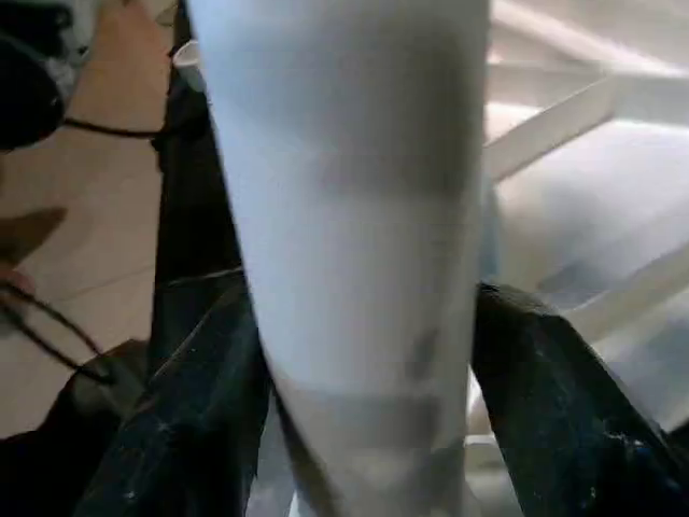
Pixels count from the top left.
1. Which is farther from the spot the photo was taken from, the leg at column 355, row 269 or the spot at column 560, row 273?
spot at column 560, row 273
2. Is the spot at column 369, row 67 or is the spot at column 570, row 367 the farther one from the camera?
spot at column 570, row 367
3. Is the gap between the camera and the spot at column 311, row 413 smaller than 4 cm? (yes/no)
no
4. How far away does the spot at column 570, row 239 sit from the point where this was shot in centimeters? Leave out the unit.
20.1
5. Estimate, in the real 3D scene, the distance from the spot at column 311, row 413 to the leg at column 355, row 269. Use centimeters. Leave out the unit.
2.8
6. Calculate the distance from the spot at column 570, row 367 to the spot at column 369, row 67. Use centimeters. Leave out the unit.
5.2
